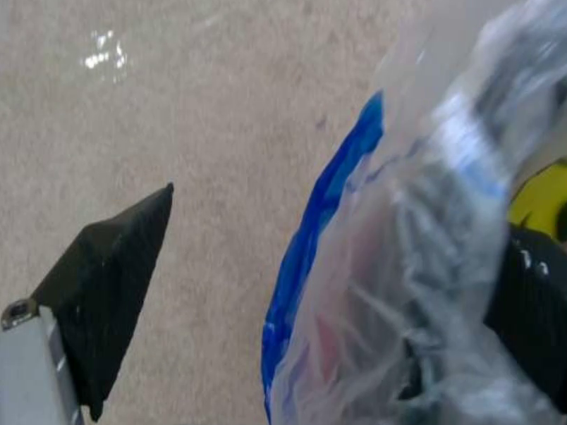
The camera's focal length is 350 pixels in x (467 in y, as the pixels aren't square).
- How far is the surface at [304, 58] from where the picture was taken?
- roughly 14.1 in
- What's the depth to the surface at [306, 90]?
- roughly 14.0 in
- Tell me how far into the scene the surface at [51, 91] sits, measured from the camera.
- roughly 12.7 in
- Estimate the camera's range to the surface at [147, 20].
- roughly 13.4 in
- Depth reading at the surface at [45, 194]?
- roughly 12.4 in
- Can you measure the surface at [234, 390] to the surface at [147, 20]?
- roughly 11.2 in
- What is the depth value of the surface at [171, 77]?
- roughly 13.3 in
